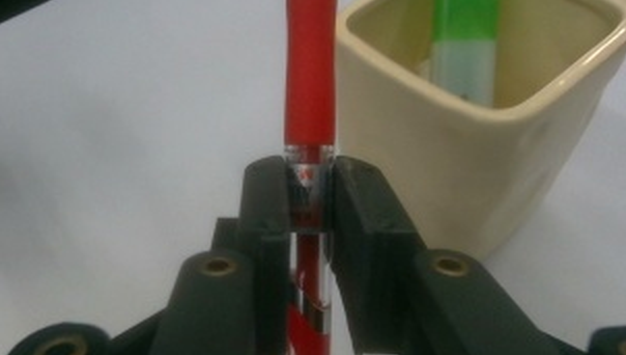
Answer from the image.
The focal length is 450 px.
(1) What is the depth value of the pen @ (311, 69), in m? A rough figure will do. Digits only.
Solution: 0.09
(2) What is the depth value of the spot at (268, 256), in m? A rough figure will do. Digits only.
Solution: 0.07
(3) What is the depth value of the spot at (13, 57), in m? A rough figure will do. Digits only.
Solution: 0.36
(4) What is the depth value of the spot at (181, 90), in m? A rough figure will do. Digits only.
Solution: 0.32
